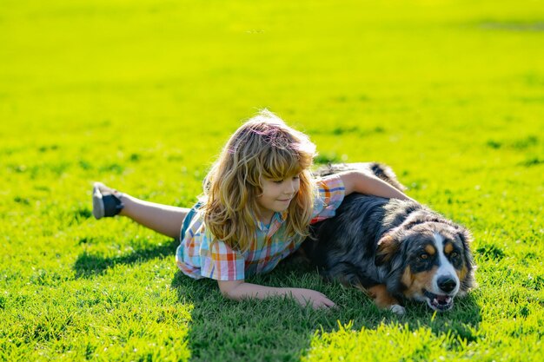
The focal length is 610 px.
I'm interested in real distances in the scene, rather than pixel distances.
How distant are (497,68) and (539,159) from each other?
12.4 metres

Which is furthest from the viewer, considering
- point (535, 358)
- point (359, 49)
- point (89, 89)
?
point (359, 49)

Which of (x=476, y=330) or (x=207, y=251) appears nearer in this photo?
(x=476, y=330)

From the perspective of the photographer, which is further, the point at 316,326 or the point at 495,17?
the point at 495,17

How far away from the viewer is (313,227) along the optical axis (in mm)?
6297

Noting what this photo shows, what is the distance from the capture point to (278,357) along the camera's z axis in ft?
14.0

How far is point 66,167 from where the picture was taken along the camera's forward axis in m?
11.2

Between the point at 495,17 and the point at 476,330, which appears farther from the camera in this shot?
the point at 495,17

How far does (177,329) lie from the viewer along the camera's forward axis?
483cm

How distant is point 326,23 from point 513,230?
1181 inches

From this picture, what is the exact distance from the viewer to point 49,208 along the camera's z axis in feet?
28.3

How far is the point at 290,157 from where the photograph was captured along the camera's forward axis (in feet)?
16.7

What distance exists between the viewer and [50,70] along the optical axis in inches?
997

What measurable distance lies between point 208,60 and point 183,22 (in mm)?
11214

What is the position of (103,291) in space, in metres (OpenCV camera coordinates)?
(-1.55, 1.01, 5.64)

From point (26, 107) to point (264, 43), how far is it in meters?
15.0

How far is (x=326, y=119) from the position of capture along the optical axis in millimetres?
15000

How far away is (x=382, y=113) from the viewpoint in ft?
51.0

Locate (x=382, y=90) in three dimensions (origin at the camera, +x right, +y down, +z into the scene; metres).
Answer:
(3.38, -2.76, 18.73)

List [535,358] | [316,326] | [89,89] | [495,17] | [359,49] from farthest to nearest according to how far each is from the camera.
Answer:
[495,17], [359,49], [89,89], [316,326], [535,358]

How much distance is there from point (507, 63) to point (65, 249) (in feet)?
63.3

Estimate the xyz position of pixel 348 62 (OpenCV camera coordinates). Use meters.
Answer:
(3.15, -4.87, 25.11)

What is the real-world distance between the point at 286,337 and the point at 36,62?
2580 centimetres
